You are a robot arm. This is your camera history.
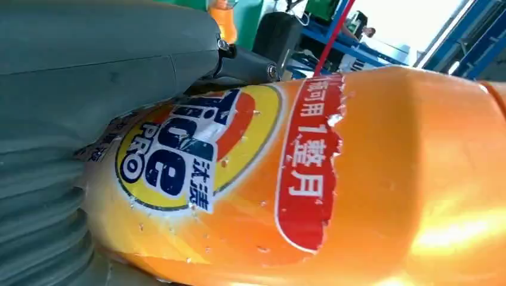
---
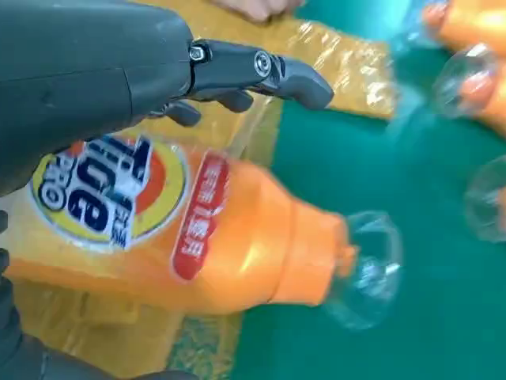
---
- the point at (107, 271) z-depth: 148 millimeters
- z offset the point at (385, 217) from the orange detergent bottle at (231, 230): 93 millimeters
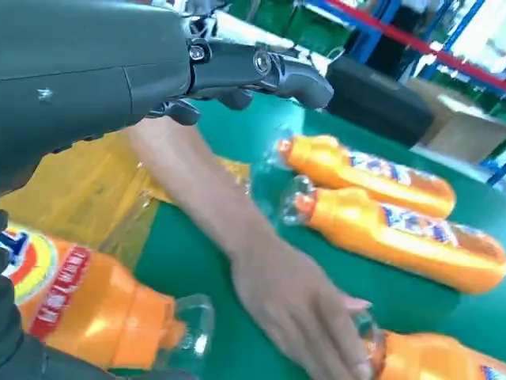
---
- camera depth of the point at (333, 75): 782 millimeters
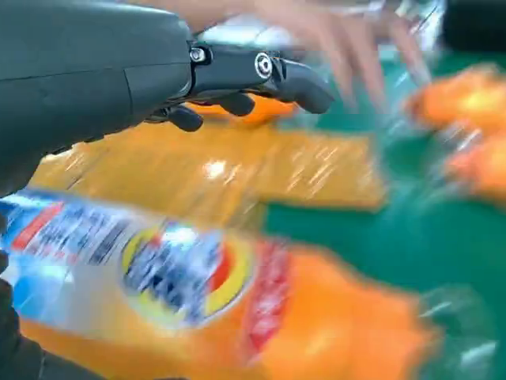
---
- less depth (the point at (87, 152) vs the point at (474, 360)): the point at (474, 360)
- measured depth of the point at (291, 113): 451 millimeters
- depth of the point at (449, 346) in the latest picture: 201 millimeters
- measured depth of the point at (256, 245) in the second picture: 151 millimeters
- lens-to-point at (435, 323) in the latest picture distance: 213 millimeters
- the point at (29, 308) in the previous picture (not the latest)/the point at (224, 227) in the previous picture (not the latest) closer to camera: the point at (29, 308) in the previous picture (not the latest)
